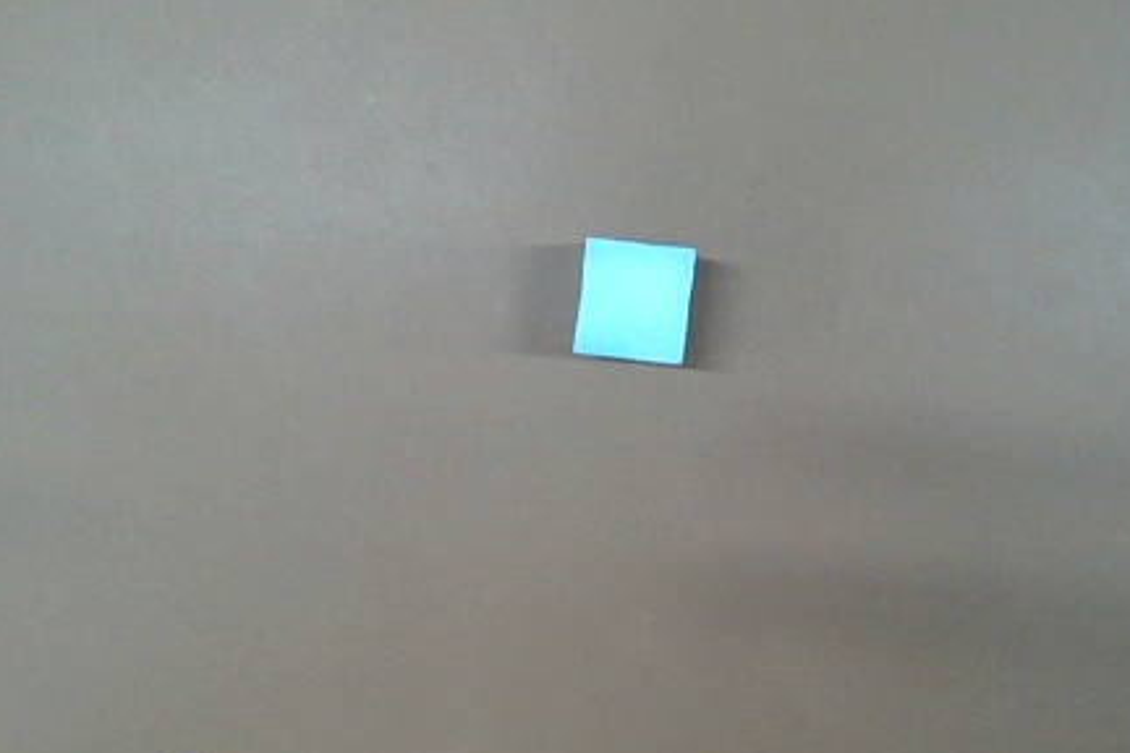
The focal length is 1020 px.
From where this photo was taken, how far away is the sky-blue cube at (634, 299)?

21.2 inches.

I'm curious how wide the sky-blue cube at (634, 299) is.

2.2 inches.

